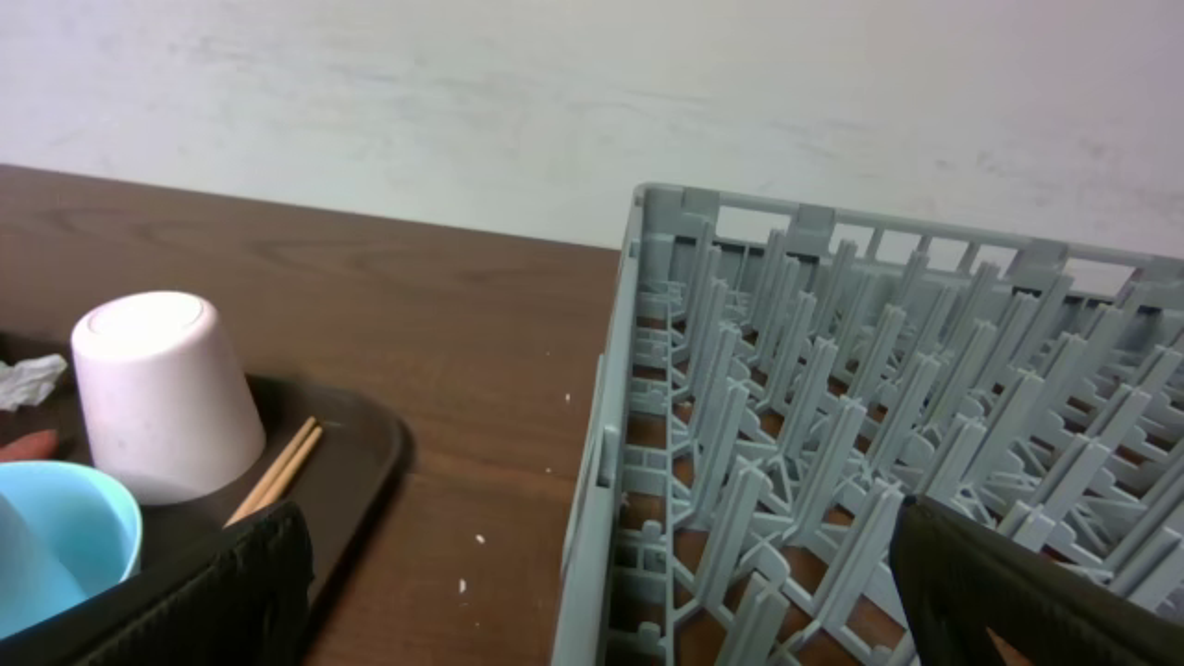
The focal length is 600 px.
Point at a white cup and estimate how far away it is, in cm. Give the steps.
Location: (174, 428)
Endpoints: (129, 297), (195, 497)
Size in pixels = sqrt((195 - 129)**2 + (497 - 297)**2) = 211 px
Physical size ~ 10.0 cm
Distance from the camera = focal length * physical size / size in pixels = 600 * 10.0 / 211 = 28.4 cm
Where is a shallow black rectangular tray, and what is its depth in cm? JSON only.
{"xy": [339, 491], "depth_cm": 30.6}
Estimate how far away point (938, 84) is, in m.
0.512
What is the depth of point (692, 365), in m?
0.421
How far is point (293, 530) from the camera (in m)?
0.091
